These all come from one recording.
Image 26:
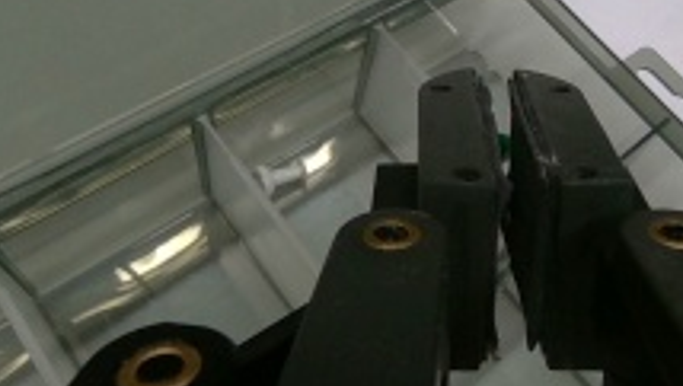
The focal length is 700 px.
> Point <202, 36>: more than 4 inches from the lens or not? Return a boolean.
True
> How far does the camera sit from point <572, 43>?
Around 7.0 inches.
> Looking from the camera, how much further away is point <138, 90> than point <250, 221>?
Point <138, 90> sits 1.2 inches further back.
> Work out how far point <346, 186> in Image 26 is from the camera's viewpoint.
Maybe 7.7 inches.
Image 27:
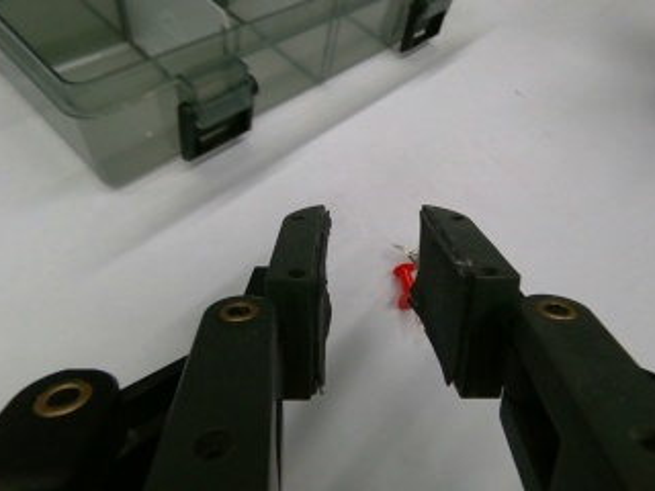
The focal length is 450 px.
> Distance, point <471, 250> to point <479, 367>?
Close to 0.9 inches.
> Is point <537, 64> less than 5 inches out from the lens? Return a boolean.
False
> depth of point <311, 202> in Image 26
Close to 7.6 inches.
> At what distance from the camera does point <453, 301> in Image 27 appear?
Roughly 3.2 inches from the viewpoint.
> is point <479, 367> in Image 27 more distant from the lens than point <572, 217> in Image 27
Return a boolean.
False
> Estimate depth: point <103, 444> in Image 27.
Close to 2.2 inches.
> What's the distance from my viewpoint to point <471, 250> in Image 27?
I'd estimate 3.3 inches.
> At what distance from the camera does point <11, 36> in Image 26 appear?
I'd estimate 8.0 inches.
